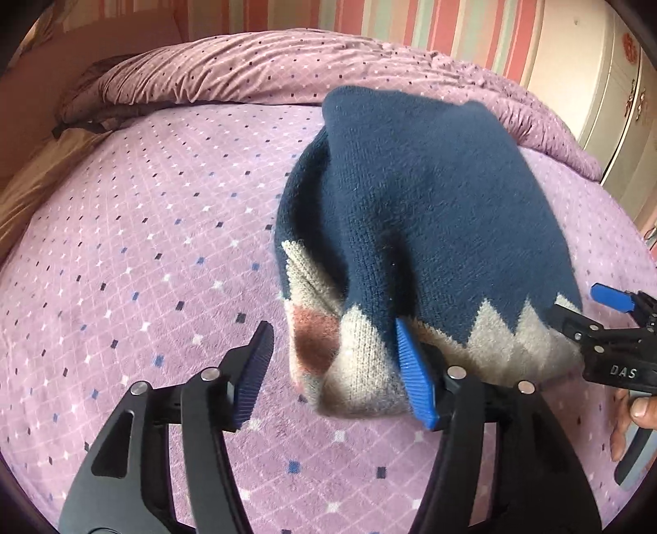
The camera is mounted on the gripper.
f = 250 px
what depth is the spot at (223, 275) at
Tell me briefly.
From where the picture was taken, the spot at (223, 275) is about 19.9 cm away.

what depth is the spot at (168, 243) at
Tell me briefly.
From where the picture was taken, the spot at (168, 243) is about 21.9 cm away.

what depth is the spot at (258, 353) at
Tell me briefly.
From where the picture was taken, the spot at (258, 353) is about 8.9 cm away.

